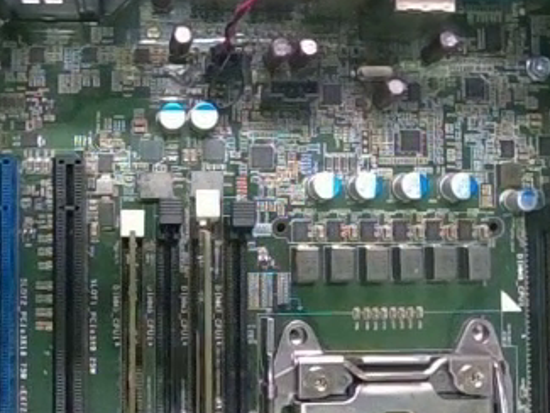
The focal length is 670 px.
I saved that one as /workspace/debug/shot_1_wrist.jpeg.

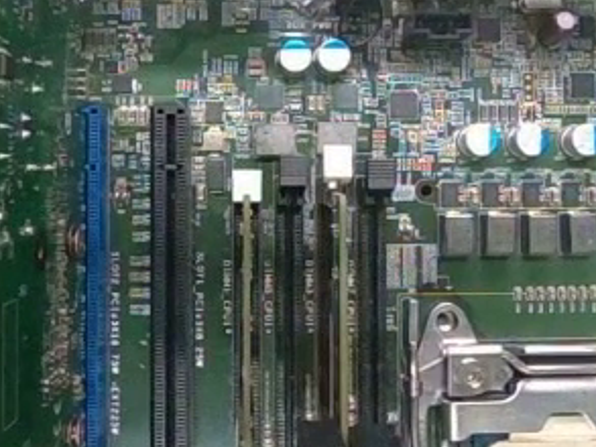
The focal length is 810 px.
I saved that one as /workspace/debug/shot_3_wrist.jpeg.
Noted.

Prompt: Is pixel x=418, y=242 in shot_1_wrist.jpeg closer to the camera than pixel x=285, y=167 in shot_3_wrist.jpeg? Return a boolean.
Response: False

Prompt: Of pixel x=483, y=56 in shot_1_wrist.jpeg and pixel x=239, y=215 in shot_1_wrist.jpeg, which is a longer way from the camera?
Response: Pixel x=483, y=56 in shot_1_wrist.jpeg.

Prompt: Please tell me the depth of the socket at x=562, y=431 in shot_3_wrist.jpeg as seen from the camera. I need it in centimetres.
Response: About 20.0 cm.

